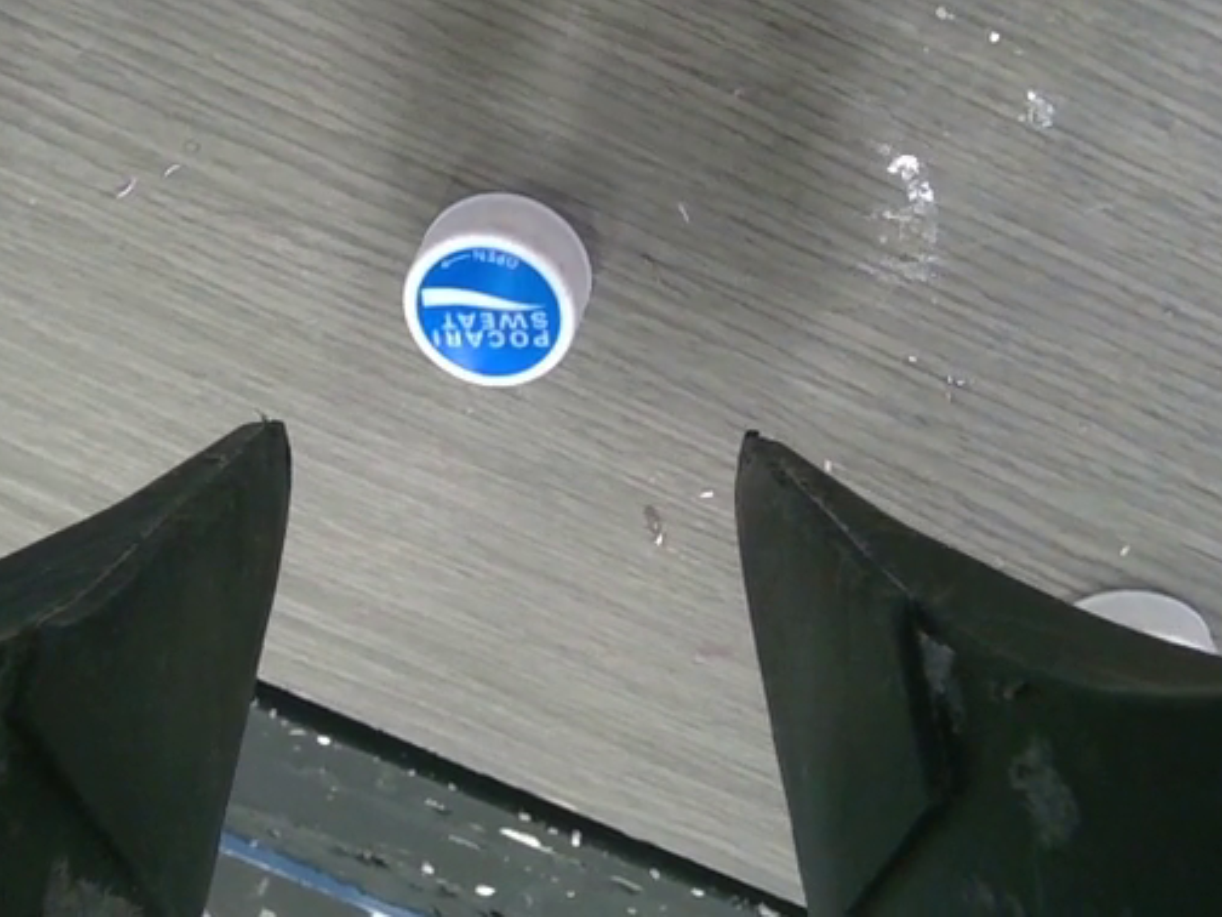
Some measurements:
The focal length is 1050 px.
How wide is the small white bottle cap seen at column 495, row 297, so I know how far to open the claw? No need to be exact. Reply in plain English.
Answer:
Looks like 3 cm.
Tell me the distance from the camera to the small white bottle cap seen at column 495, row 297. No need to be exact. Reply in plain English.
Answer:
Roughly 17 cm from the viewpoint.
